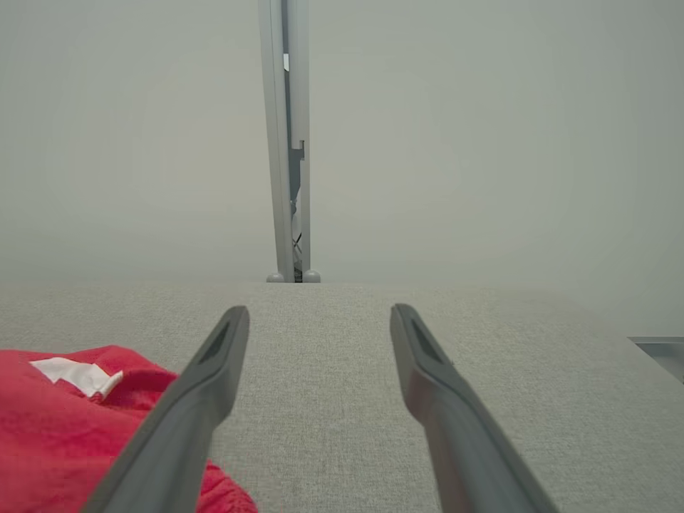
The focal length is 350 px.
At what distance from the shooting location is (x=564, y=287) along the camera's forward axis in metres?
0.782

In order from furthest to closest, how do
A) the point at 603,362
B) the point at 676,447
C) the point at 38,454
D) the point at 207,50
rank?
the point at 207,50 > the point at 603,362 > the point at 676,447 > the point at 38,454

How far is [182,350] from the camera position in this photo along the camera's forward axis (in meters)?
0.289

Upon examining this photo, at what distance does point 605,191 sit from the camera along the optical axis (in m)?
0.704

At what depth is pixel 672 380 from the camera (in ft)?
1.020

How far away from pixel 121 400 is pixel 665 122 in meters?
0.907

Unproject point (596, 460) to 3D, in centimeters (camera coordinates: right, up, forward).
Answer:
(16.2, -12.9, 21.9)

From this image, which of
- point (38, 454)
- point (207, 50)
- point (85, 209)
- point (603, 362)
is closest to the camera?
point (38, 454)

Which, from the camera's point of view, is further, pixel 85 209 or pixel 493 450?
pixel 85 209

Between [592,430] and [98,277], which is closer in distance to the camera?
[592,430]

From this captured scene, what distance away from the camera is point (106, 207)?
656 millimetres

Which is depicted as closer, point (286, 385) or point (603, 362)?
point (286, 385)

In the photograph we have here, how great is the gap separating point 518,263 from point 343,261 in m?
0.363

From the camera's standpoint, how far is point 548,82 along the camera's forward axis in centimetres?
62.8

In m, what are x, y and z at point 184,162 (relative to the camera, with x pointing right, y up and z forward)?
(-0.291, 0.174, 0.639)

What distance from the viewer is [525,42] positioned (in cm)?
60.4

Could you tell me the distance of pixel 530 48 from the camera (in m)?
0.607

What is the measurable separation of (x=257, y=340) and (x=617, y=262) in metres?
0.796

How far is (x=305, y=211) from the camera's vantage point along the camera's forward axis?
2.302 ft

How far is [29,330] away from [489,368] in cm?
42.7

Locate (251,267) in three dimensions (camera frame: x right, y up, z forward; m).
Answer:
(-0.192, -0.024, 0.730)

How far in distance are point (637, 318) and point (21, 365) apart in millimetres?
1085

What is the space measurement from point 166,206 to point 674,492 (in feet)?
2.465
